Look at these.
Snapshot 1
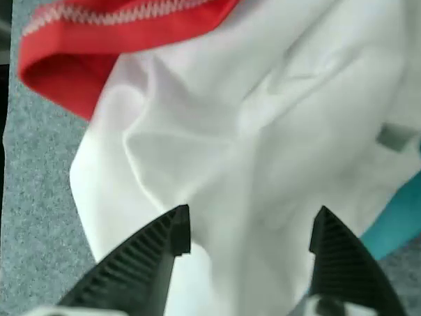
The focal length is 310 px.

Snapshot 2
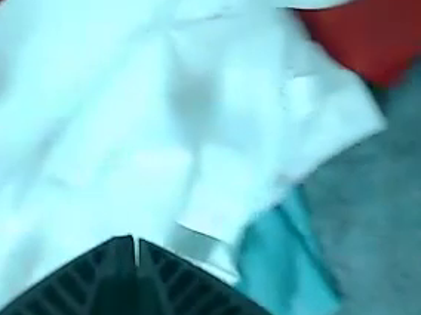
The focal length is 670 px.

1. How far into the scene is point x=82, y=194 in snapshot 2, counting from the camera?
8.3 inches.
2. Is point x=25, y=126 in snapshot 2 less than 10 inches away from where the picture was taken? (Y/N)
Y.
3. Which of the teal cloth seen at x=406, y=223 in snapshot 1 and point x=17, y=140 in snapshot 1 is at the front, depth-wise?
The teal cloth seen at x=406, y=223 in snapshot 1.
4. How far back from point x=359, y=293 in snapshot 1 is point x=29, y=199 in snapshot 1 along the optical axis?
8.7 inches.
